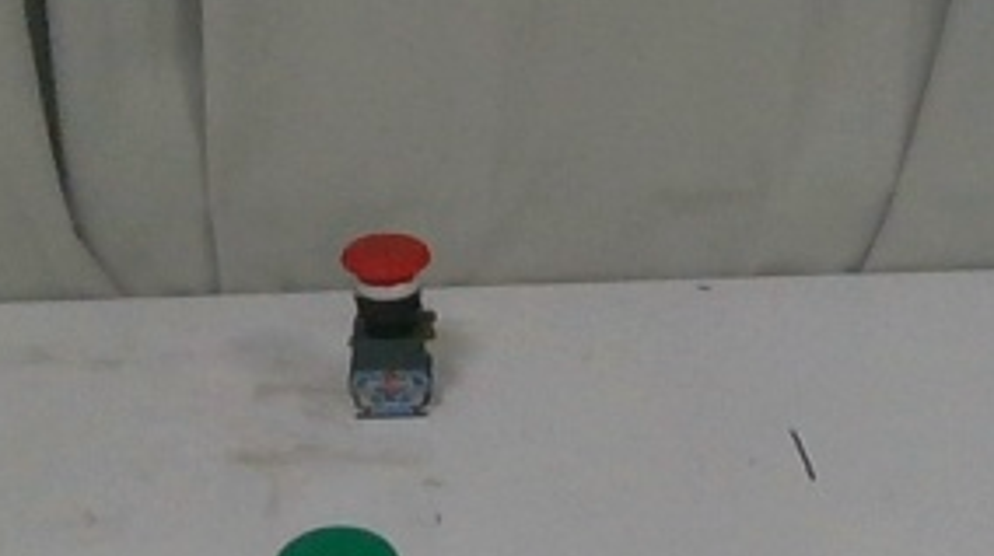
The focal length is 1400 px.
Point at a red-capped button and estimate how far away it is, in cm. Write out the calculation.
Location: (386, 257)
Edge pixels: (341, 260), (428, 260)
Span in pixels = 428 − 341 = 87 px
Actual span ≈ 3.7 cm
Distance from the camera = focal length × actual span ÷ span in pixels = 1400 × 3.7 ÷ 87 = 59.5 cm
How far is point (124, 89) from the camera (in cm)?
64.5
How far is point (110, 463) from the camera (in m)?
0.597
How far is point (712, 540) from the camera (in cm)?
54.0
